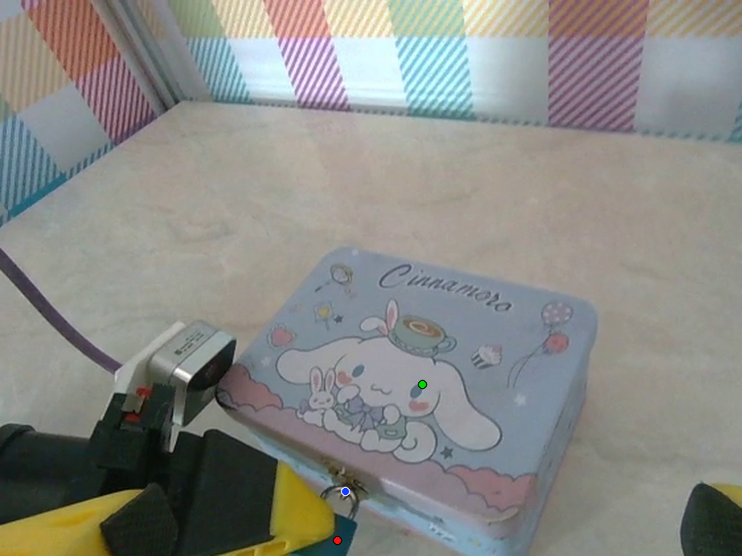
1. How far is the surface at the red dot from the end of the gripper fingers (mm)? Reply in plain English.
Distance from the claw tips to the surface at the red dot is estimated at 161mm.
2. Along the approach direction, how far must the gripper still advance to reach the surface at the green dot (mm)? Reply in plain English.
Counting only the direction the gripper points, the surface at the green dot is ahead of the jaw tips by 147mm.
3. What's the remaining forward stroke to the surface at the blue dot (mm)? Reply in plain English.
Projected onto the approach axis, the distance from the fingertips to the surface at the blue dot comes to 124mm.
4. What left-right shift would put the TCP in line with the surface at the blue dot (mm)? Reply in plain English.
Lining my fingers up with the surface at the blue dot takes a sideways move of 37mm left.
